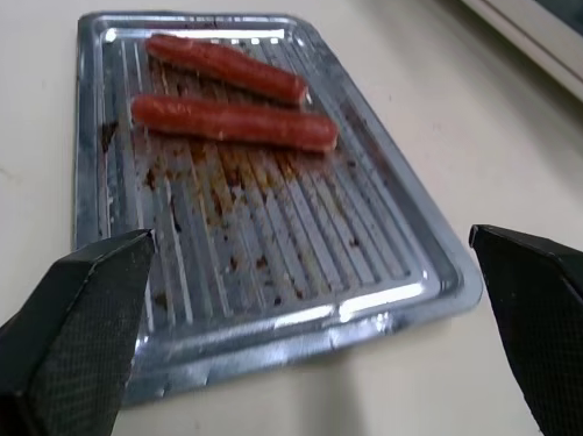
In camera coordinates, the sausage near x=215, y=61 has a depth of 248 mm.
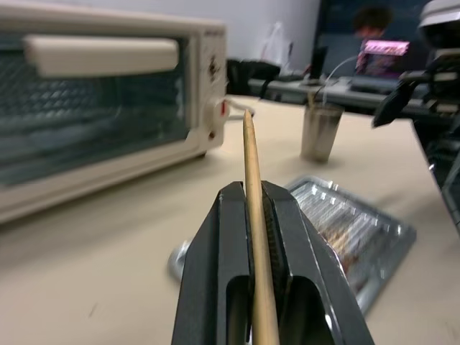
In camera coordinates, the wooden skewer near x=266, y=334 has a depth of 60 mm.
